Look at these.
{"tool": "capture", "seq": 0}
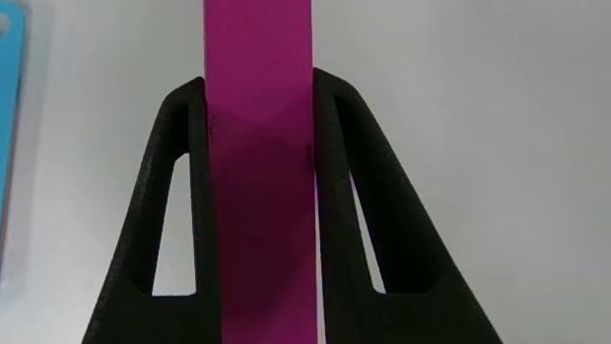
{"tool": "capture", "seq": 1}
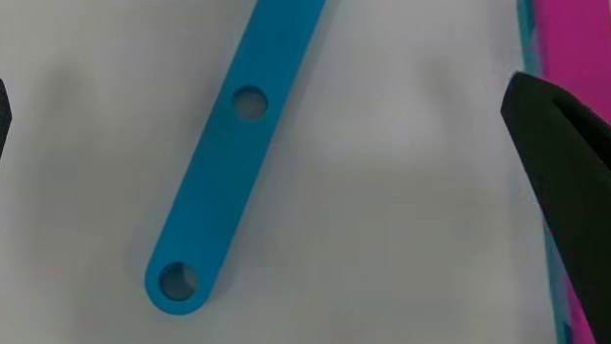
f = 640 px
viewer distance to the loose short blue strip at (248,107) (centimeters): 18
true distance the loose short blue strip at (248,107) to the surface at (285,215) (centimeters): 3
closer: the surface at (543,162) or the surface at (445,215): surface at (543,162)
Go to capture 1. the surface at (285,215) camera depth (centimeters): 18
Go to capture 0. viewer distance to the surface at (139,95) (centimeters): 25
